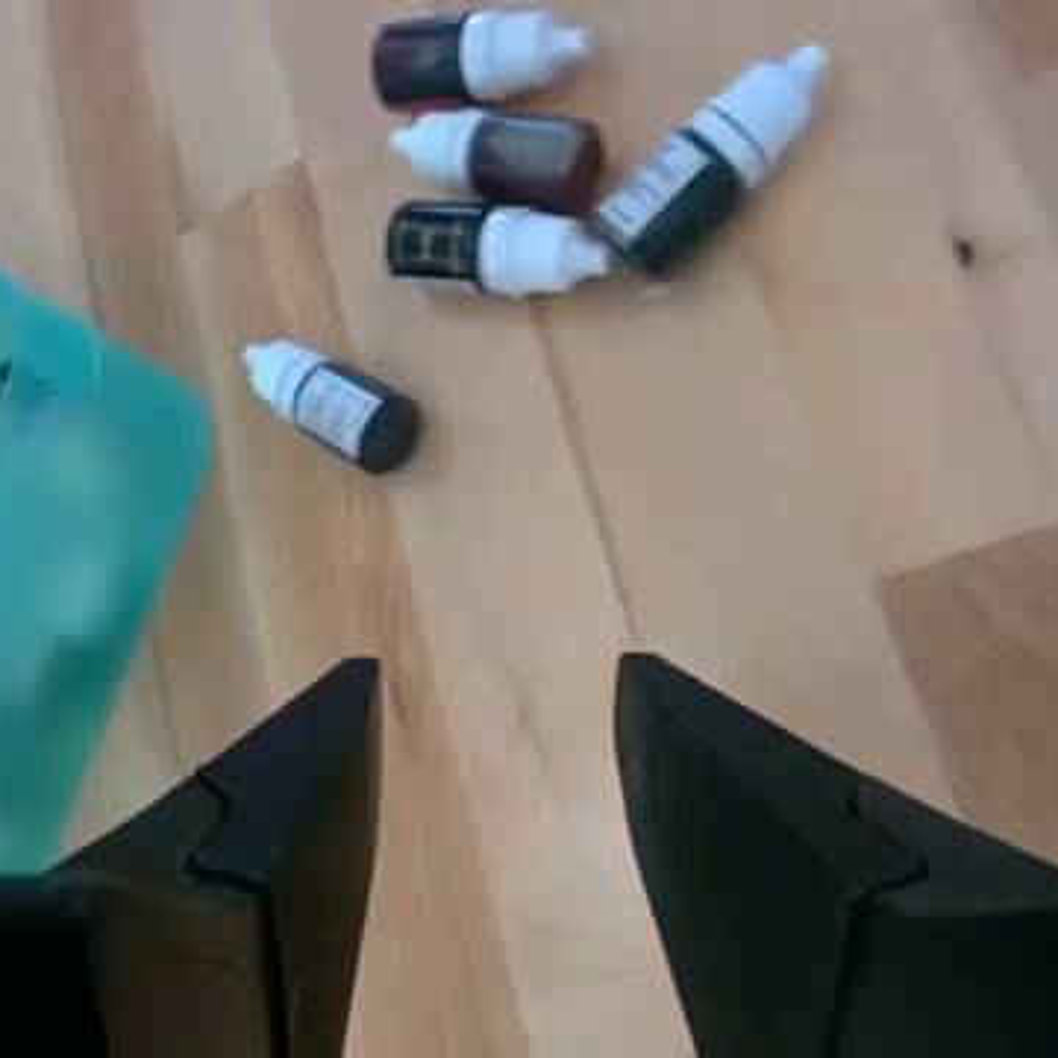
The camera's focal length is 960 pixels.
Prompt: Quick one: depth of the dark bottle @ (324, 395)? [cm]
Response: Maybe 20.8 centimeters.

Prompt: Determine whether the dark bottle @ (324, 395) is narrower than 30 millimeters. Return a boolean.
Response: true

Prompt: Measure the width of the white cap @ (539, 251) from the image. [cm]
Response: Something like 1.5 centimeters.

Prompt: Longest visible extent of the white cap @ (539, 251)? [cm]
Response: That's around 2.5 centimeters.

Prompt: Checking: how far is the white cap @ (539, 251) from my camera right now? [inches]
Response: It's 7.5 inches away.

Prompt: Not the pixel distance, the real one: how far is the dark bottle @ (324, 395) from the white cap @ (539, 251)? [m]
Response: I'd say 0.055 meters.

